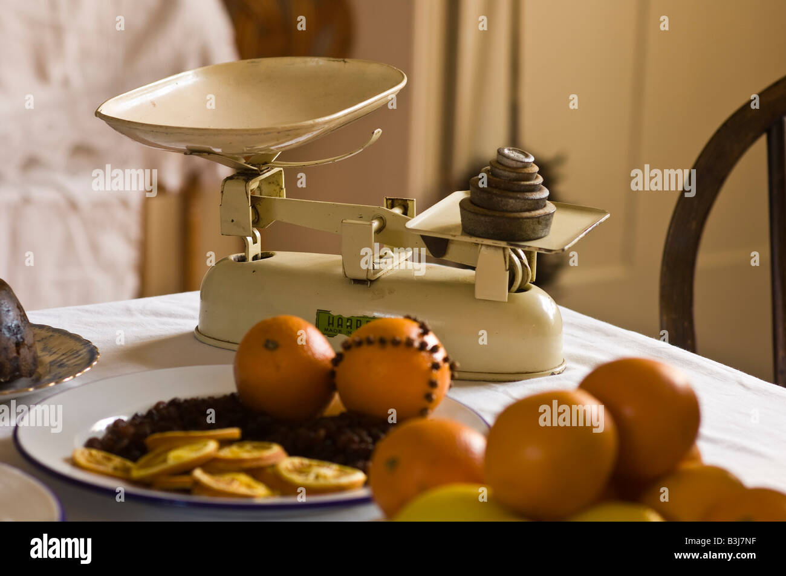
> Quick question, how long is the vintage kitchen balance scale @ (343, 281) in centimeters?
39.3 cm
